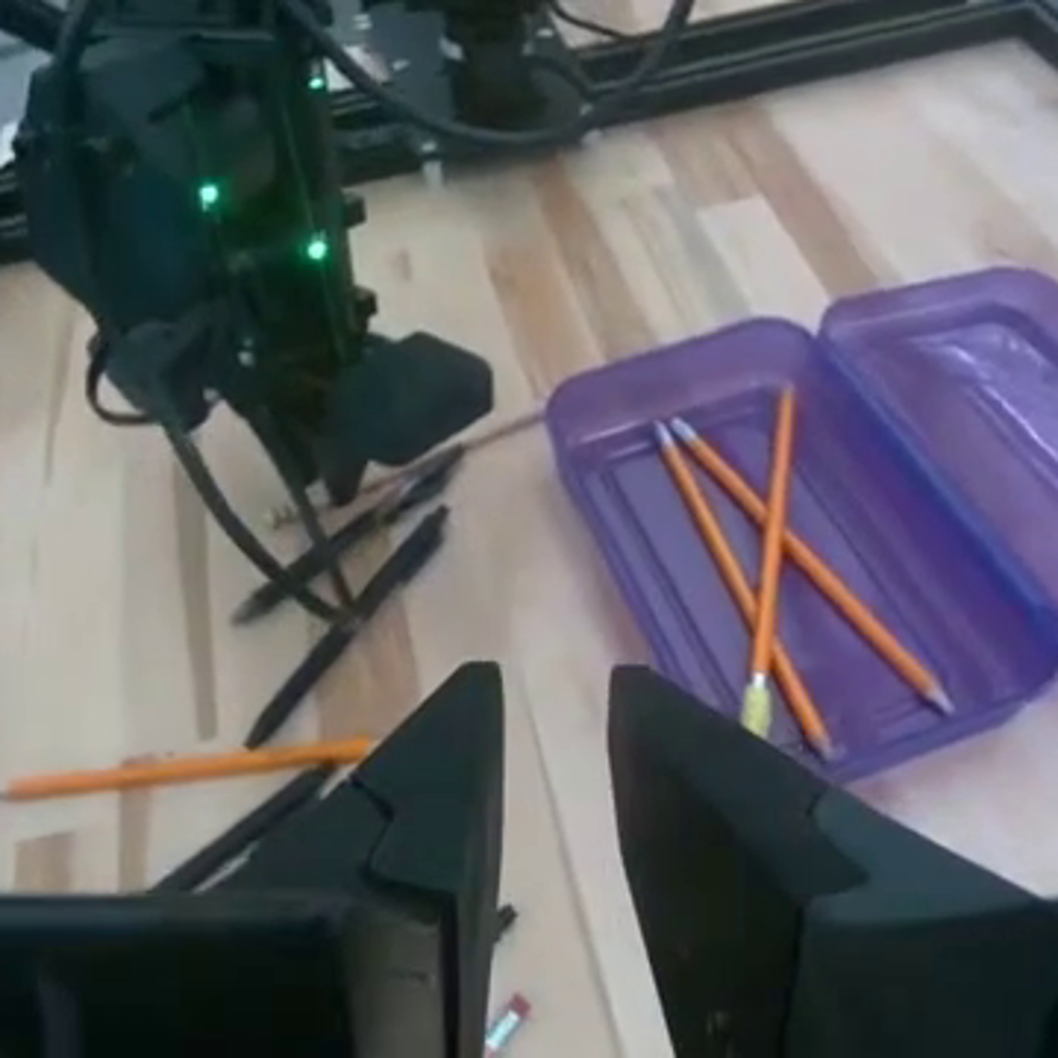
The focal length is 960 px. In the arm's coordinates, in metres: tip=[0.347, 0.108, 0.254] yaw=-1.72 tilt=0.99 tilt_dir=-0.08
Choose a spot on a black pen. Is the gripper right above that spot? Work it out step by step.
Black pen: at (412, 553)
Where the gripper would land: (579, 1047)
Error right in the image ≈ -0.064 m
Error up in the image ≈ 0.208 m
Image right, in the arm's axes = (cos(yaw), sin(yaw)) = (cos(-1.72), sin(-1.72)) = (-0.149, -0.989)
Image up, in the arm's axes = (-sin(yaw), cos(yaw)) = (0.989, -0.149)
Move = error right × image right + error up × image up = -0.064 × (-0.149, -0.989) + 0.208 × (0.989, -0.149) = (0.215, 0.032) m
New position = tip + move = (0.347, 0.108) + (0.215, 0.032) = (0.562, 0.140) m
Length of the move = √(0.215² + 0.032²) = 0.217 m
Lined up (within 0.02 m)? 0.217 ≥ 0.02, so no
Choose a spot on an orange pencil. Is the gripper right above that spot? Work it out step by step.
Orange pencil: at (183, 768)
Where the gripper would land: (579, 1047)
Error right in the image ≈ -0.160 m
Error up in the image ≈ 0.107 m
Image right, in the arm's axes = (cos(yaw), sin(yaw)) = (cos(-1.72), sin(-1.72)) = (-0.149, -0.989)
Image up, in the arm's axes = (-sin(yaw), cos(yaw)) = (0.989, -0.149)
Move = error right × image right + error up × image up = -0.160 × (-0.149, -0.989) + 0.107 × (0.989, -0.149) = (0.130, 0.142) m
New position = tip + move = (0.347, 0.108) + (0.130, 0.142) = (0.477, 0.250) m
Length of the move = √(0.130² + 0.142²) = 0.193 m
Lined up (within 0.02 m)? 0.193 ≥ 0.02, so no
